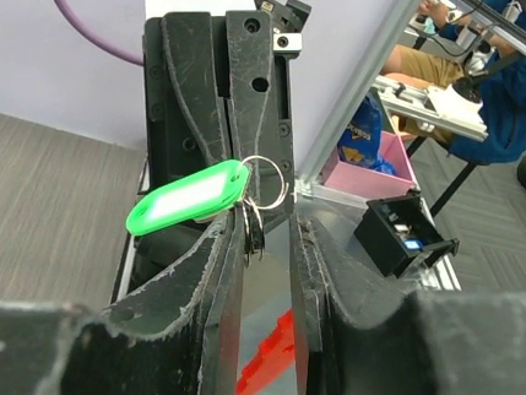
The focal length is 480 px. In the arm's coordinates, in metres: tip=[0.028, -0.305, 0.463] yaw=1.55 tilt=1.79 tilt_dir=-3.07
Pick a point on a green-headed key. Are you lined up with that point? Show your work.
Green-headed key: at (190, 198)
Spot straight below the gripper: below the image
Error right in the image ≈ -0.023 m
Error up in the image ≈ 0.012 m
Image right, in the arm's axes = (cos(yaw), sin(yaw)) = (cos(1.55), sin(1.55)) = (0.021, 1.000)
Image up, in the arm's axes = (-sin(yaw), cos(yaw)) = (-1.000, 0.021)
Move = error right × image right + error up × image up = -0.023 × (0.021, 1.000) + 0.012 × (-1.000, 0.021) = (-0.012, -0.023) m
Target = tip + move = (0.028, -0.305) + (-0.012, -0.023) = (0.016, -0.328) m
Distance to move = √((-0.012)² + (-0.023)²) = 0.026 m
Lined up (within 0.02 m)? 0.026 ≥ 0.02, so no
